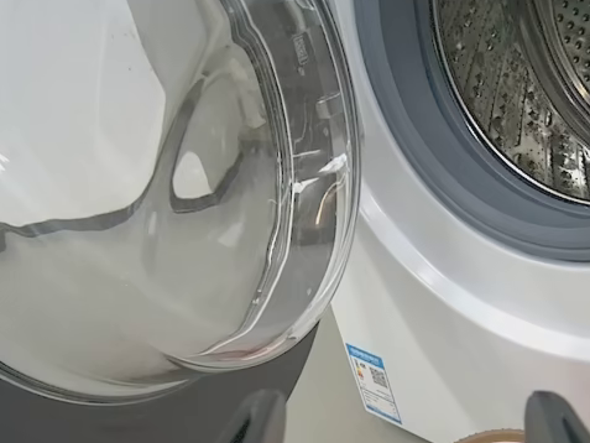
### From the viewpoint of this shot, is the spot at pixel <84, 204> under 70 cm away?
Yes.

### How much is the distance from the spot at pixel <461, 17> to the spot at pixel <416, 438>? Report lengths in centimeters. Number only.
50.4

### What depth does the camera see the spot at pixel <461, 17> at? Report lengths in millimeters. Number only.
655

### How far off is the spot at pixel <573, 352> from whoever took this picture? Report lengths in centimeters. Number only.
46.5

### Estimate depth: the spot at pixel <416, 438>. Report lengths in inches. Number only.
29.5

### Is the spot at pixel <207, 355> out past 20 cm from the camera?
Yes.

